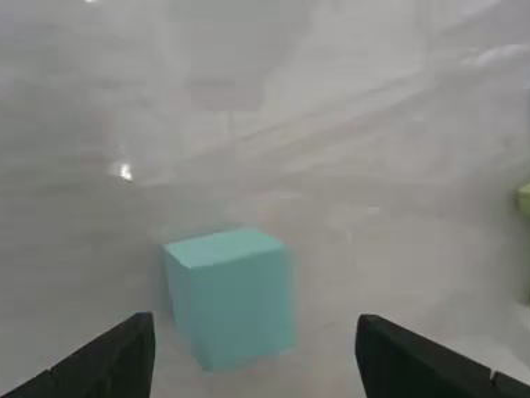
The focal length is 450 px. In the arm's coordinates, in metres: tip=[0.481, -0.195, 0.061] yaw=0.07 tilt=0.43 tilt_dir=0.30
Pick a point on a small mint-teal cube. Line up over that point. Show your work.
Small mint-teal cube: pixel (231, 296)
Where the gripper would land: (240, 318)
Error right in the image ≈ -0.003 m
Error up in the image ≈ 0.006 m
Image right, in the arm's axes = (cos(yaw), sin(yaw)) = (cos(0.07), sin(0.07)) = (0.998, 0.070)
Image up, in the arm's axes = (-sin(yaw), cos(yaw)) = (-0.070, 0.998)
Move = error right × image right + error up × image up = -0.003 × (0.998, 0.070) + 0.006 × (-0.070, 0.998) = (-0.003, 0.006) m
Goal = tip + move = (0.481, -0.195) + (-0.003, 0.006) = (0.478, -0.189) m
Length of the move = √((-0.003)² + 0.006²) = 0.007 m
Already lined up (within 0.02 m)? 0.007 < 0.02, so yes
